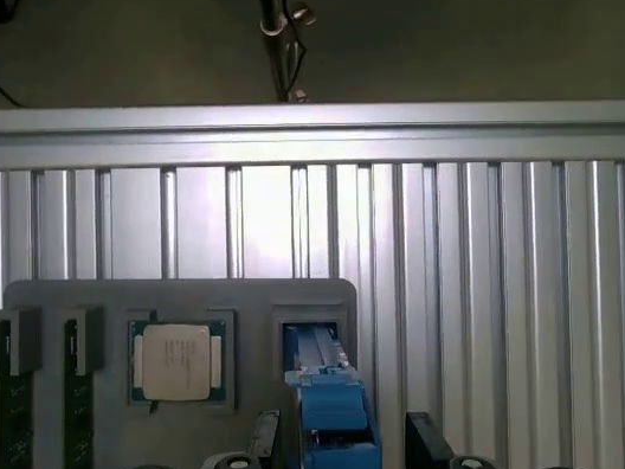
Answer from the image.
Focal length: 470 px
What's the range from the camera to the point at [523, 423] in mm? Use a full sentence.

The scene depth at the point at [523, 423] is 280 millimeters.

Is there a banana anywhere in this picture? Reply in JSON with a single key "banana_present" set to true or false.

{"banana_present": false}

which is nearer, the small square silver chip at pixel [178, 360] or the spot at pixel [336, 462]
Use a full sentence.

Checking the small square silver chip at pixel [178, 360] against the spot at pixel [336, 462], the one with less depth is the spot at pixel [336, 462].

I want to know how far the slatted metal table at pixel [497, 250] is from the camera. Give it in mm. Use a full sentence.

Along the camera's viewing axis, the slatted metal table at pixel [497, 250] is 287 millimeters out.

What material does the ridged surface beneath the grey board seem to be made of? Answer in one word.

Metal

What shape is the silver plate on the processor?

It is roughly square with small notches and tabs along its edges.

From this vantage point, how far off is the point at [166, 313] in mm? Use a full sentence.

The estimated depth of the point at [166, 313] from the camera is 265 millimeters.

